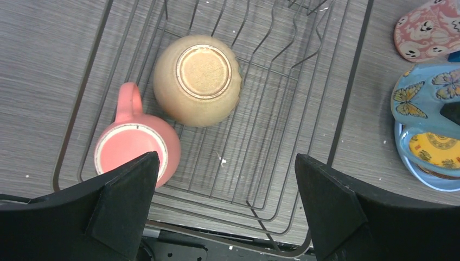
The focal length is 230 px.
To centre the yellow patterned plate at x=435, y=148 by trimming the frame, which side should I trim, right or left?
Options: left | right
-> left
If the pink patterned mug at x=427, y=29 were pushed to the right in the image, would it end up nearer the photo's centre?
Options: yes | no
-> no
In a y-up frame laid over the photo, is the y component of the offset vector from the pink patterned mug toward the pink cup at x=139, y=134 negative or positive?
Options: negative | positive
-> negative
If a plate must go to the left of both the pink patterned mug and the pink cup in the image, which one must it go beside, the pink patterned mug or the pink cup?
Options: the pink patterned mug | the pink cup
-> the pink cup
